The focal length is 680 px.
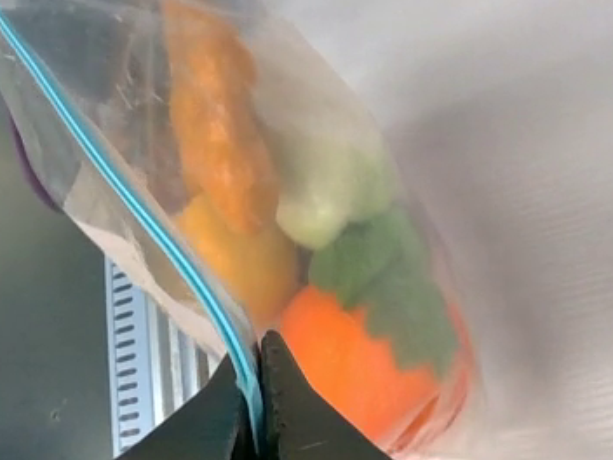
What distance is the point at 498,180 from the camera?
401mm

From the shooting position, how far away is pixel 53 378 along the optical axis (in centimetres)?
52.4

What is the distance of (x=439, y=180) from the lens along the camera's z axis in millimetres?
419

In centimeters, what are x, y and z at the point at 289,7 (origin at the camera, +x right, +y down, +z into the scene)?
(-1.3, -16.2, 52.0)

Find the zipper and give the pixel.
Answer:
(115, 187)

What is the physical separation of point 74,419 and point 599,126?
40.8 centimetres

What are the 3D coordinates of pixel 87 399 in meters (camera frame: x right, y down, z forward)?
(-0.167, 0.129, 0.500)

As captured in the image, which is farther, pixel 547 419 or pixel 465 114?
pixel 465 114

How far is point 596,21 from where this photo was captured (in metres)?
0.403

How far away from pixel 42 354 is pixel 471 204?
358mm

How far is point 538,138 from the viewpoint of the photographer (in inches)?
15.65

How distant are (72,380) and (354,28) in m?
0.334

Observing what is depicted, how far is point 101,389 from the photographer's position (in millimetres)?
497

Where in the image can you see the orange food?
(366,372)

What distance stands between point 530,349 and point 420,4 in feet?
0.774

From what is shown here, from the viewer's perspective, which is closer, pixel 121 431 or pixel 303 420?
pixel 303 420

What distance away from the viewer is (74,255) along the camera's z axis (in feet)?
1.819

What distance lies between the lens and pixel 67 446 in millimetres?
496
